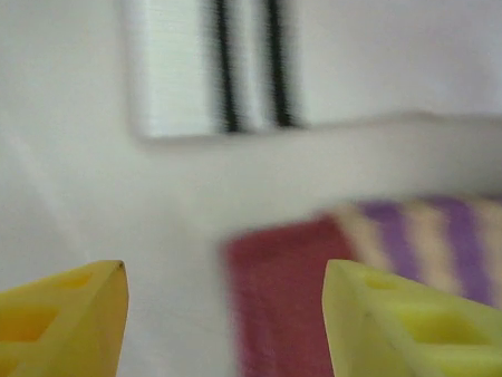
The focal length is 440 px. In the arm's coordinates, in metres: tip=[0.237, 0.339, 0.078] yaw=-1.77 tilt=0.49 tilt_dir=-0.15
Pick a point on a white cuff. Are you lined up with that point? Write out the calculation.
White cuff: pixel (200, 26)
Going straight down, the gripper lands at: (229, 224)
Error right in the picture ~ -0.011 m
Error up in the picture ~ 0.071 m
Picture right, in the arm's axes = (cos(yaw), sin(yaw)) = (cos(-1.77), sin(-1.77)) = (-0.198, -0.980)
Picture up, in the arm's axes = (-sin(yaw), cos(yaw)) = (0.980, -0.198)
Move = error right * picture right + error up * picture up = -0.011 * (-0.198, -0.980) + 0.071 * (0.980, -0.198) = (0.072, -0.003) m
New position = tip + move = (0.237, 0.339) + (0.072, -0.003) = (0.309, 0.336) m
Length of the move = sqrt(0.072**2 + (-0.003)**2) = 0.072 m
Lined up (within 0.02 m)? 0.072 >= 0.02, so no
